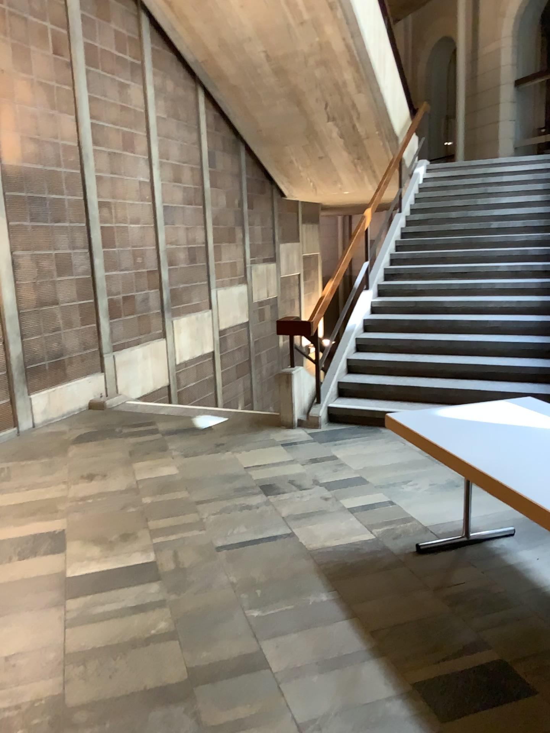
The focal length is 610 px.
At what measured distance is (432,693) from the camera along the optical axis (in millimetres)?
2166

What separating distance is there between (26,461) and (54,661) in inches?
98.3

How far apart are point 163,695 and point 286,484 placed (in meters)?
1.95

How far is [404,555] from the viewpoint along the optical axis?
122 inches

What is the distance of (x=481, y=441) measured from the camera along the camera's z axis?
2.61 meters

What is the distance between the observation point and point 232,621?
8.55 ft

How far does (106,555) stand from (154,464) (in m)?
1.29

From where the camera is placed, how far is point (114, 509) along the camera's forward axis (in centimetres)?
373

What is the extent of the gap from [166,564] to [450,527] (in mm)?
1558

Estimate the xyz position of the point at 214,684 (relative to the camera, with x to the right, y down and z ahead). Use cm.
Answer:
(-22, 120, 224)

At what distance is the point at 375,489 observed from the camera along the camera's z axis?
12.8ft

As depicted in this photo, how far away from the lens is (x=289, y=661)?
2.34m

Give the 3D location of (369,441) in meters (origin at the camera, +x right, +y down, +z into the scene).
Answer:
(0.76, 0.66, 4.84)

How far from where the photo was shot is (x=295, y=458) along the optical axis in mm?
4500

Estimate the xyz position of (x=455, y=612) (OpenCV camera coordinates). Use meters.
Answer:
(0.78, 1.09, 2.62)

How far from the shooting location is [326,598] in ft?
9.01

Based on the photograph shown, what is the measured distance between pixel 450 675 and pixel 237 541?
136 cm
